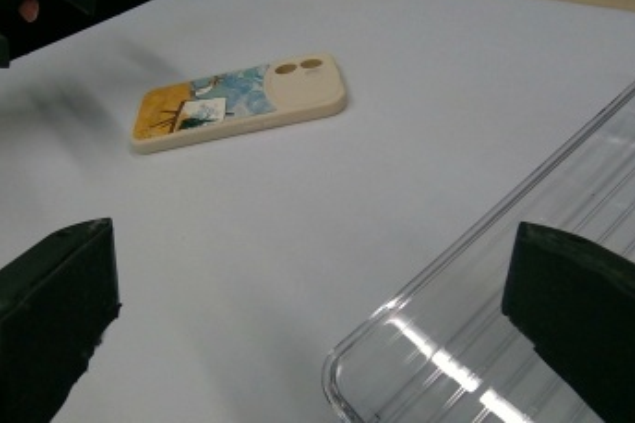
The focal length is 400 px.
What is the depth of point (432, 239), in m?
0.21
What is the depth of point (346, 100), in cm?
29.3
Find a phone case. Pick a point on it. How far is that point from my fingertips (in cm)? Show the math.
Where the fingertips would meet: pixel (300, 224), depth ≈ 11.2 cm
Phone case: pixel (275, 95), depth ≈ 30.8 cm
Ahead = object depth − fingertip depth = 30.8 − 11.2 = 19.6 cm
Right of the fingertips ≈ -0.3 cm
Down from the fingertips ≈ -8.8 cm
Distance = √(ahead² + right² + down²) = √(19.6² + (-0.3)² + (-8.8)²) = 21.5 cm
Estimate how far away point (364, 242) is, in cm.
21.4
